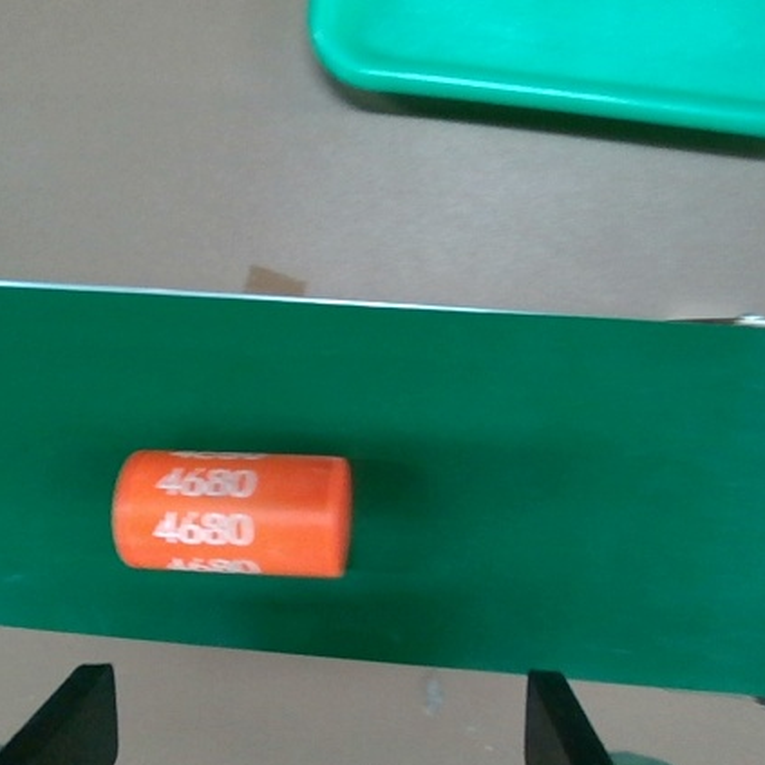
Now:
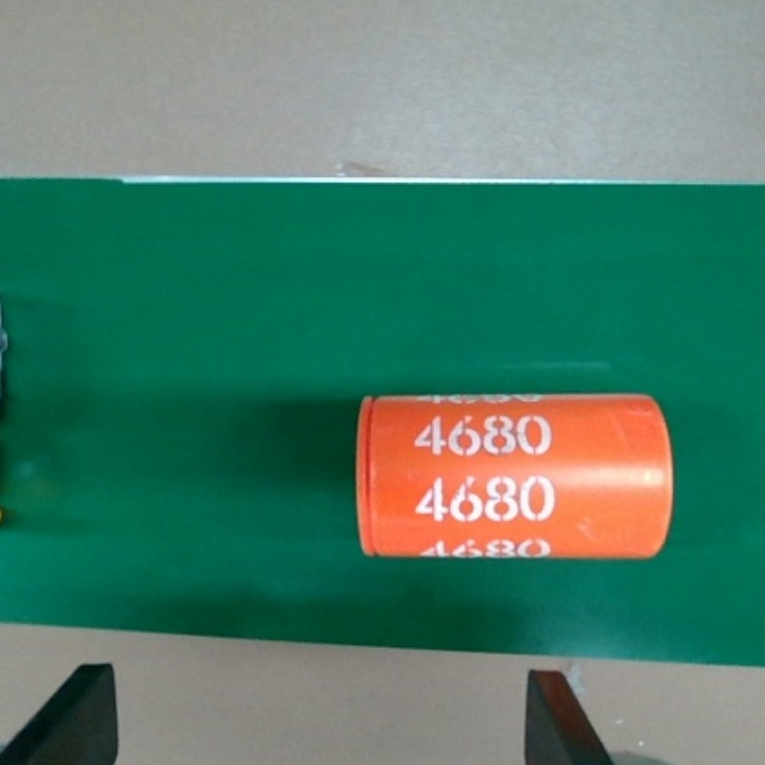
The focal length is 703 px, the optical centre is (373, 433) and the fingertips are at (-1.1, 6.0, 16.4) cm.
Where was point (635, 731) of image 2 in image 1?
[482, 734]
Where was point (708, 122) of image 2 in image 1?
[537, 251]
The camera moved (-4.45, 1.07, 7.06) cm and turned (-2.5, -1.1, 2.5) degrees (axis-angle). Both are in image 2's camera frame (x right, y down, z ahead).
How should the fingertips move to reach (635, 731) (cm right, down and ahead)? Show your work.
Match in image 1: (482, 734)
Lens distortion: small
Without the rotation = (482, 734) rotated by (2.5, 1.1, -2.5) degrees = (506, 694)
Shift in x = 506 − 635 = -129 px
Pixels from centre = 506 − 373 = 133 px
Depth = (focal length × move right − pixels from centre × move ahead) / shift = (703 × (-4.45) − 133 × 7.06) / (-129) = (-3128.35 − 938.98) / (-129) = -4067.33 / (-129) = 31.5 cm
Right of the camera ≈ 11.9 cm
Down from the camera ≈ 13.6 cm
From the fingertips = (right, down, depth) − fingertips = (11.9, 13.6, 31.5) − (-1.1, 6.0, 16.4) = (13.0, 7.6, 15.1) cm
Between the fingers? no
